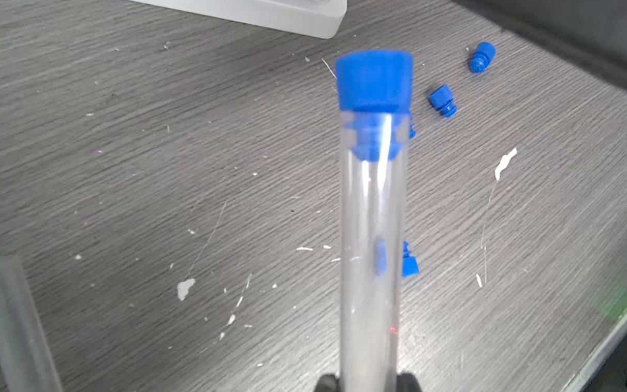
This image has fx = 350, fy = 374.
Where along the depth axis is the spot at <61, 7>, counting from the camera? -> 8.2 inches.
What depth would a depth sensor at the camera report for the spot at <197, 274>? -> 7.6 inches.
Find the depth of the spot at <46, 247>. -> 7.1 inches.
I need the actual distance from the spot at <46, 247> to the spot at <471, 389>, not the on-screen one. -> 9.9 inches.
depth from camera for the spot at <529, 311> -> 9.4 inches.
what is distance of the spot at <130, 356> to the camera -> 7.0 inches.
